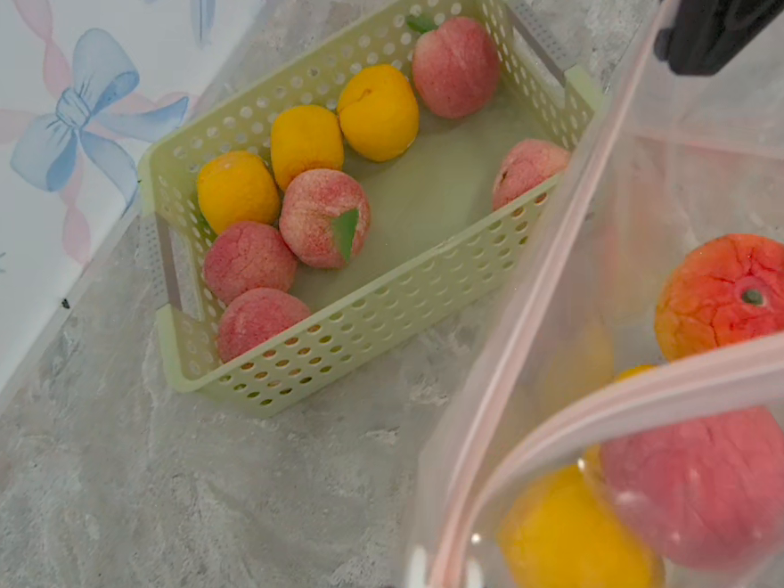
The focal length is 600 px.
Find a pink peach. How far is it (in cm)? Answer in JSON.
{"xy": [267, 312], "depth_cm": 37.7}
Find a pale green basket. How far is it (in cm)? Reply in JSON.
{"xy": [428, 185], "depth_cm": 46.1}
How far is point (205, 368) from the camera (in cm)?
37.2
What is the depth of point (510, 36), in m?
0.432
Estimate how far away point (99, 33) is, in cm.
53.3
